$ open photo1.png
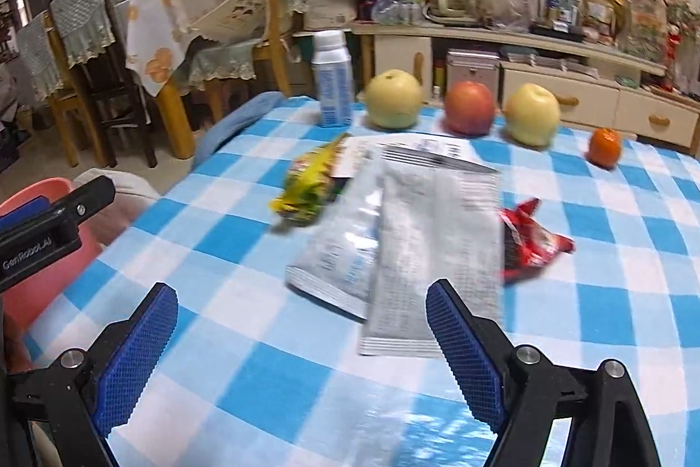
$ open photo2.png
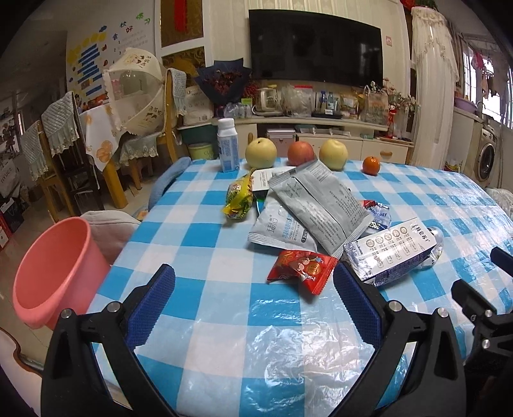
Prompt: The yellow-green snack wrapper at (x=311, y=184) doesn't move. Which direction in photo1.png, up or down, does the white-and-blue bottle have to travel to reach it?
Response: down

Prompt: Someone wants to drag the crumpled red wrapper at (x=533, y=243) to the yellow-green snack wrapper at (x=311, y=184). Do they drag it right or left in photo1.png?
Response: left

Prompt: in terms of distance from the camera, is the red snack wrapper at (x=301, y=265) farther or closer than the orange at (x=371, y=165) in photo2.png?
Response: closer

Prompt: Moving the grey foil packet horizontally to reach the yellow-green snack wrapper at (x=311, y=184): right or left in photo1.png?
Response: left

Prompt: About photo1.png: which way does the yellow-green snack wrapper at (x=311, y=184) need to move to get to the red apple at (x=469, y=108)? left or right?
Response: right

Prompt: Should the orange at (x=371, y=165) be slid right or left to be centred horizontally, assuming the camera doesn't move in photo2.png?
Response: left

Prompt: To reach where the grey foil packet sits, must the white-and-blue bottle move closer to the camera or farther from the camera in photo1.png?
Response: closer

